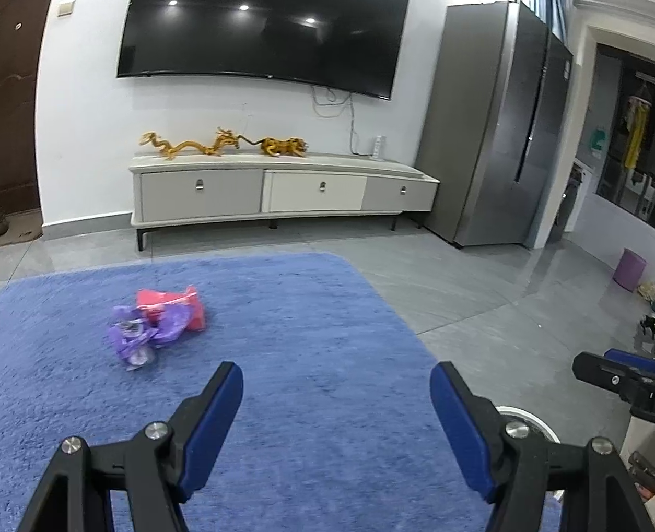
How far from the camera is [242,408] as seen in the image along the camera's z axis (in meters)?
0.250

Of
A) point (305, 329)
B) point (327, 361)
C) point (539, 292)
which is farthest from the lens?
point (539, 292)

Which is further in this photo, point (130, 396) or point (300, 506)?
point (130, 396)

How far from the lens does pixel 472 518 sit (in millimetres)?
172

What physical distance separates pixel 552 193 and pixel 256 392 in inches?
107.98

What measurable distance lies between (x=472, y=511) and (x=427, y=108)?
2304mm

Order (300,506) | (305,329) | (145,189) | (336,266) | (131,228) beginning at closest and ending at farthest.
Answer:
(300,506), (305,329), (336,266), (145,189), (131,228)

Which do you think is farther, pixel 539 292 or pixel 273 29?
pixel 539 292

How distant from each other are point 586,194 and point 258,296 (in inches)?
155.92

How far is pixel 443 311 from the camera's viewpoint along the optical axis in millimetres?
1278

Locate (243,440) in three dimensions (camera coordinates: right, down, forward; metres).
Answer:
(-0.068, 0.138, 0.222)

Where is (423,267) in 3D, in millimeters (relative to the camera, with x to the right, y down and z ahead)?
(510, 3, 1648)

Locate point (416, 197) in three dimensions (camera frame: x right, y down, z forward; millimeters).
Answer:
(563, -441, 1965)

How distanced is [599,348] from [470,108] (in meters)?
1.585

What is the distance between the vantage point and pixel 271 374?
0.948ft

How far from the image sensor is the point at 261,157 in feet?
4.882

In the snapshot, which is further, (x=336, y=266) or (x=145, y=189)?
(x=145, y=189)

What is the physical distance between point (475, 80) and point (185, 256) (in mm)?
1914

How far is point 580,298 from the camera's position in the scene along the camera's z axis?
167.9 centimetres

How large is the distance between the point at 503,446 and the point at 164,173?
1.439 m

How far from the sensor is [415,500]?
7.45 inches

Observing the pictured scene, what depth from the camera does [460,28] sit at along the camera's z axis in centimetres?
156.4

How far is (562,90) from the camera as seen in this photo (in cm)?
164.3
